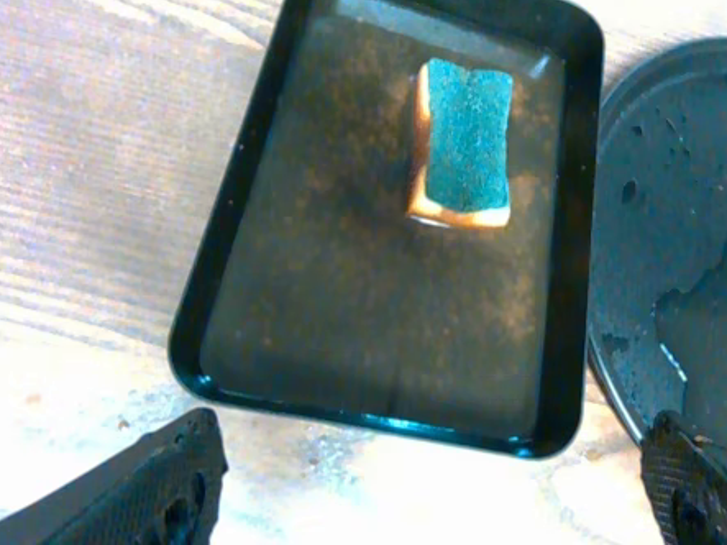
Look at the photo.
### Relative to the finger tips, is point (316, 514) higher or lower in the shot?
In the shot, point (316, 514) appears lower than the finger tips.

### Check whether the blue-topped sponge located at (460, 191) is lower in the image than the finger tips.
No.

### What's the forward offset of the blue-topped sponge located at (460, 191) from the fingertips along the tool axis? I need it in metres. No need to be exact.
Looking down the gripper's axis, the fingertips are behind the blue-topped sponge located at (460, 191) by 0.20 metres.

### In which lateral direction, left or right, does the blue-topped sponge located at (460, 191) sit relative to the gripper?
The blue-topped sponge located at (460, 191) is positioned to the gripper's right.

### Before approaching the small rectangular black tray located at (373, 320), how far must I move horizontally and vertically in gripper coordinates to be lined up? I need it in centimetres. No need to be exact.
To center the small rectangular black tray located at (373, 320) on the tool axis, the gripper moves 3 centimetres left and 8 centimetres down.

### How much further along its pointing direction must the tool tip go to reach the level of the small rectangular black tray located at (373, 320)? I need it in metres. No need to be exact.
The forward distance from the fingertips along the tool axis to the small rectangular black tray located at (373, 320) is 0.16 metres.

